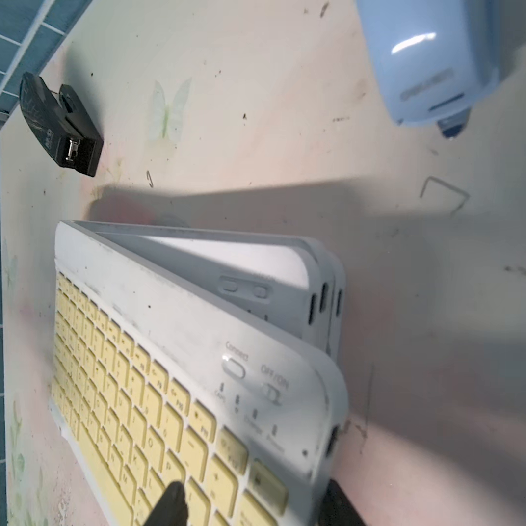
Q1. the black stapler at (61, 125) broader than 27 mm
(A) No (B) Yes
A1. (B) Yes

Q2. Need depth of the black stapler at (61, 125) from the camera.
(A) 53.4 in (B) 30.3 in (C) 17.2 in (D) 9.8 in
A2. (D) 9.8 in

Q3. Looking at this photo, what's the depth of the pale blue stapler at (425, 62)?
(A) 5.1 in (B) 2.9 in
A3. (B) 2.9 in

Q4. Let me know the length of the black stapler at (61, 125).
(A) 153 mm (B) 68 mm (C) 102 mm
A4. (C) 102 mm

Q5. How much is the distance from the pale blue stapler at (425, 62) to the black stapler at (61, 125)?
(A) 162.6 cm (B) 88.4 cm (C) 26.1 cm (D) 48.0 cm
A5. (C) 26.1 cm

